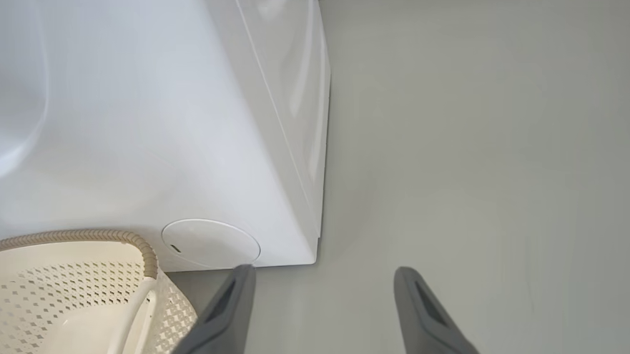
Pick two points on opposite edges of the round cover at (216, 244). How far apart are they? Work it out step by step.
Physical size ≈ 10.3 cm
Endpoints: (164, 244), (257, 244)
Size in the image = 257 - 164 = 93 px
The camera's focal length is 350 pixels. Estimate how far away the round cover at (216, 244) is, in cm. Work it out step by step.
Distance = focal length × physical size / size in the image = 350 × 10.3 / 93 = 38.8 cm
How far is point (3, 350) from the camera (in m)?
0.411
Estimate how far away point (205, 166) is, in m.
0.275
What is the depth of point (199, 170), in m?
0.278
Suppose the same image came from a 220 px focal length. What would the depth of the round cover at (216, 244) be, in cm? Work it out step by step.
Distance = focal length × physical size / size in the image = 220 × 10.3 / 93 = 24.4 cm
